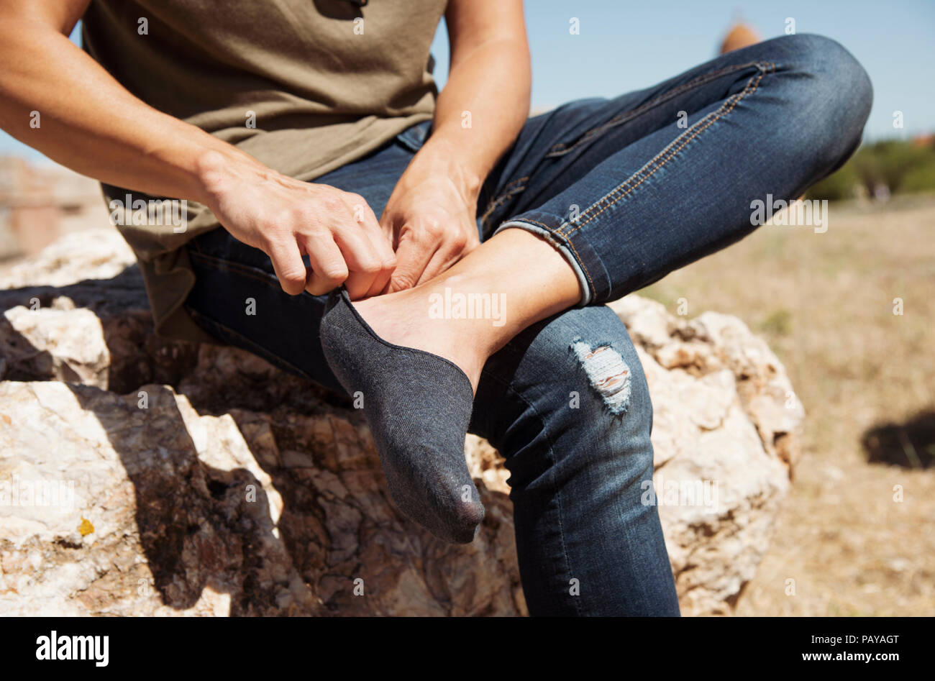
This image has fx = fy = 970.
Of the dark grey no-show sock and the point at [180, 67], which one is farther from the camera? The point at [180, 67].
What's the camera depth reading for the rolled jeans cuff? Around 34.9 inches.
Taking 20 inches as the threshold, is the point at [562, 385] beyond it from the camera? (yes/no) Yes.
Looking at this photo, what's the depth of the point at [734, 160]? Around 37.2 inches.
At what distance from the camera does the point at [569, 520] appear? Around 34.4 inches.
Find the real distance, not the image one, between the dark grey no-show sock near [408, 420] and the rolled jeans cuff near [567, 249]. Around 8.9 inches.
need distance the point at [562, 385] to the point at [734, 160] Around 11.3 inches.
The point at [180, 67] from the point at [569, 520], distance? Around 25.2 inches.
